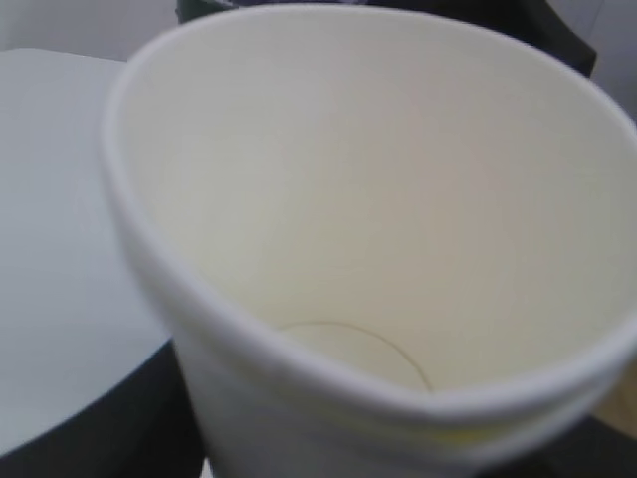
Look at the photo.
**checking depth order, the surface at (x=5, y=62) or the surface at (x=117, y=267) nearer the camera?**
the surface at (x=117, y=267)

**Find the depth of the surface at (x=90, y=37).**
64.5 centimeters

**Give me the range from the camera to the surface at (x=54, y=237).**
34.5 centimeters

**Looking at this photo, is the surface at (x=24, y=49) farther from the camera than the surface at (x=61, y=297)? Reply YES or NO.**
YES

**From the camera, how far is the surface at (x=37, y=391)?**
25.0 centimeters

